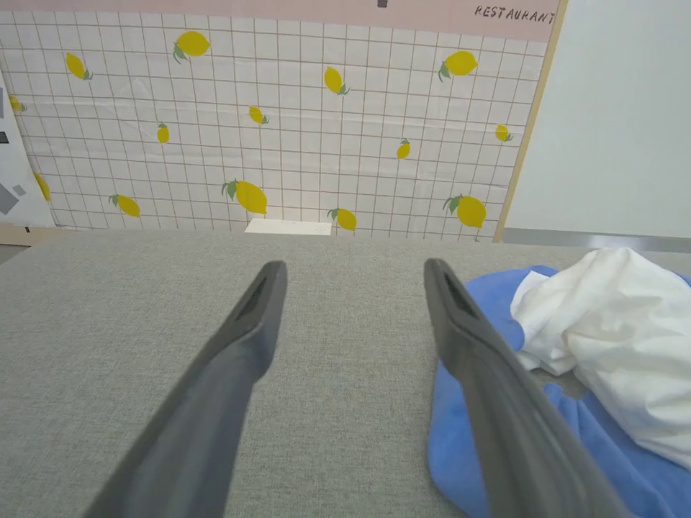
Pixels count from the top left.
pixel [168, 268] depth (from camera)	0.35 m
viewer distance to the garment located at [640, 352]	0.20 m
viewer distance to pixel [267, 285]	0.09 m
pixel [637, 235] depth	1.17 m
